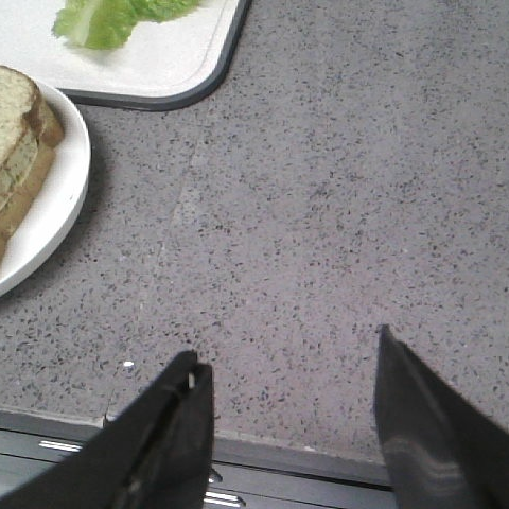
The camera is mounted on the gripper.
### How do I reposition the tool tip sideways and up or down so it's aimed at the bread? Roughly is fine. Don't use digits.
Left six inches, up one inch.

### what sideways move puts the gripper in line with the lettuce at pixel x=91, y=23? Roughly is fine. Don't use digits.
Left five inches.

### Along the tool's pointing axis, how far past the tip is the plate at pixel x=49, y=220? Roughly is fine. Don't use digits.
Seven inches.

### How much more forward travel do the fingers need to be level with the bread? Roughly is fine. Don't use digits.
Eight inches.

